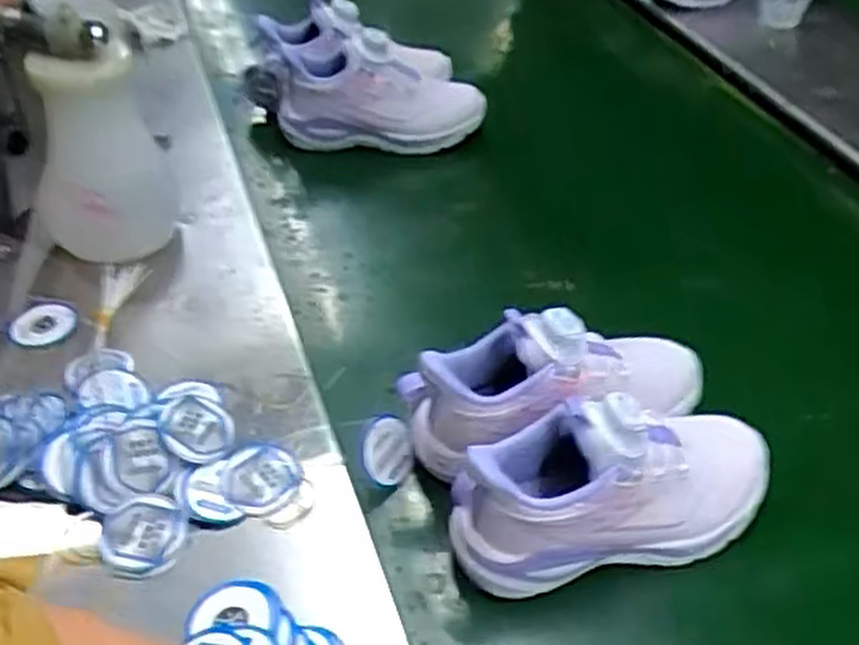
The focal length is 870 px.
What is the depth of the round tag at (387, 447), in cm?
58.7
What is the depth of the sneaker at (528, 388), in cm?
58.5
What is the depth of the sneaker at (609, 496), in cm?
53.3
